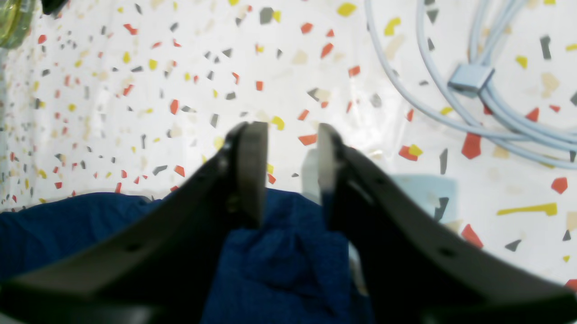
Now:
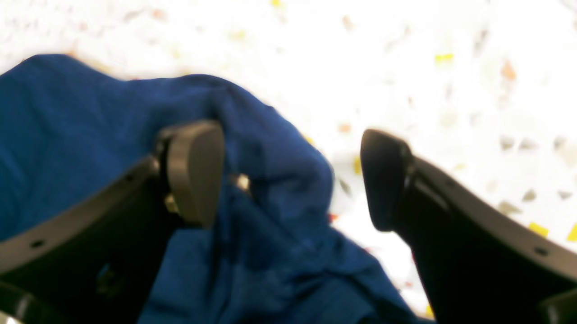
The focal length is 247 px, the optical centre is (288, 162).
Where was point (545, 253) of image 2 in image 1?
on the gripper
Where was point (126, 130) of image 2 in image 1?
hidden
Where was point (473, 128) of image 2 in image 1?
hidden
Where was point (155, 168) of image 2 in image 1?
on the gripper
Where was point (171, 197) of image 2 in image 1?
on the gripper
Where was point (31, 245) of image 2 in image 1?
on the gripper
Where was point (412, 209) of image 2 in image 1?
on the gripper
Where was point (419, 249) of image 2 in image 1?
on the gripper
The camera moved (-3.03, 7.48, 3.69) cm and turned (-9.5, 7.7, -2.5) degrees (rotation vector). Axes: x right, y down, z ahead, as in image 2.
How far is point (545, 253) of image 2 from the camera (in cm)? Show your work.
Match in image 1: it moves with the camera, so can't triangulate
Depth ~ 4.7 cm
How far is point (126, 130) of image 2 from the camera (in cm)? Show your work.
Match in image 1: hidden, so can't triangulate
Depth ~ 17.3 cm
